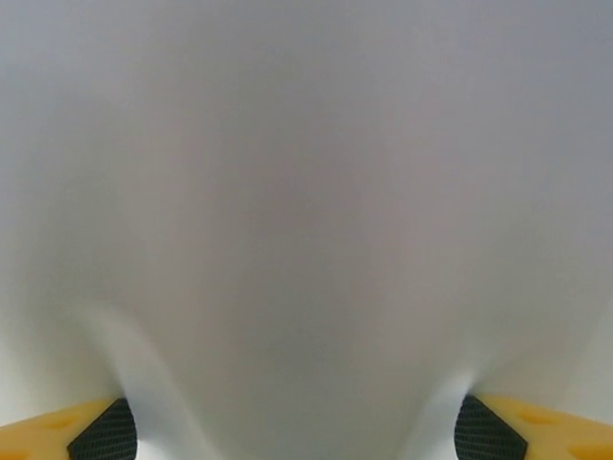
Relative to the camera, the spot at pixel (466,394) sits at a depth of 0.09 m.
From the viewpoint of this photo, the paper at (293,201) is 0.07 m away.
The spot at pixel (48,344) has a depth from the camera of 0.08 m.
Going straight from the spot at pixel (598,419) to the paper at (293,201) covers 0.08 m.
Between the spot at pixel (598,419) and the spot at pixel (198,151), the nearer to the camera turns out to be the spot at pixel (198,151).
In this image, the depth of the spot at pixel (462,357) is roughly 0.08 m.
